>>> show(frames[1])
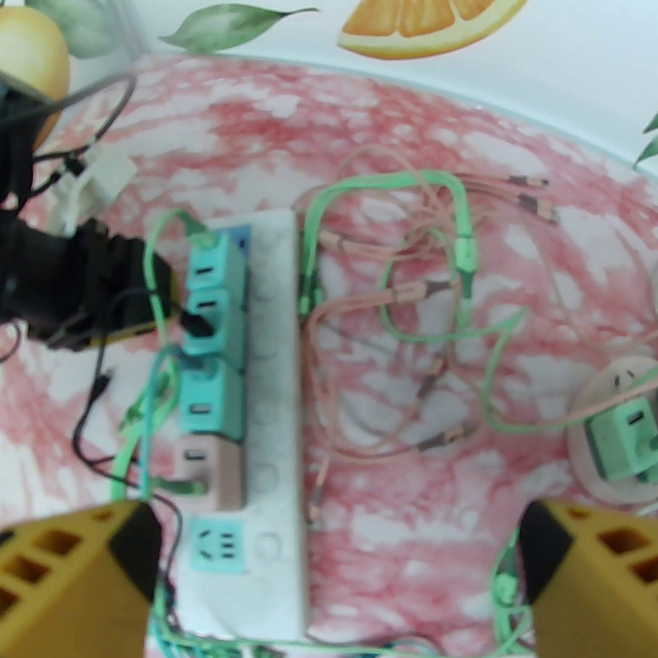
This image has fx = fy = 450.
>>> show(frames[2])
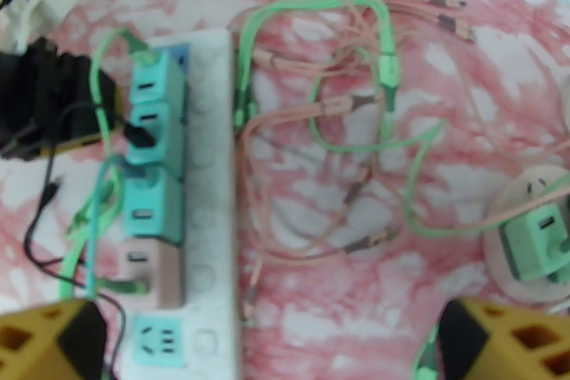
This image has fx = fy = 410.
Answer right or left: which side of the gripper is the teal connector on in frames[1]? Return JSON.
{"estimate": "left"}

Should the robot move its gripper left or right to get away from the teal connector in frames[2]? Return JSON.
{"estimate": "right"}

